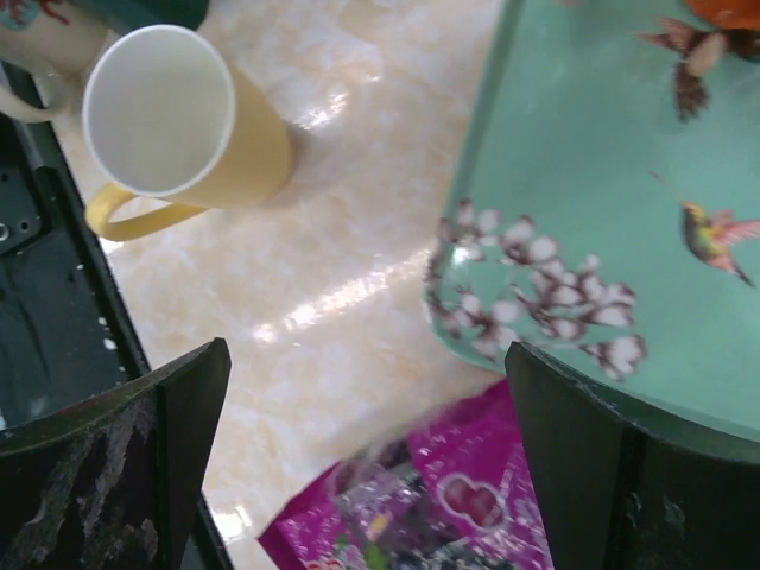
### For 'the gripper does not have the mug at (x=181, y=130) on its ___ side' to be accurate in the camera view, which word goes in the blank, right or left?
right

### From the camera's view, does the mug add to the count of things on the gripper's left side?
yes

